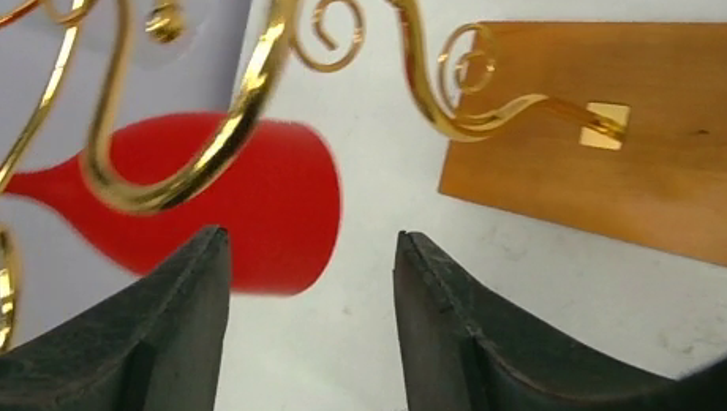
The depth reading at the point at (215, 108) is 0.708 m.
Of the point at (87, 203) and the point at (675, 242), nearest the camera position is the point at (87, 203).
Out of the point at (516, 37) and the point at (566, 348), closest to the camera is the point at (566, 348).
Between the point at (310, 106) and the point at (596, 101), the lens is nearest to the point at (596, 101).
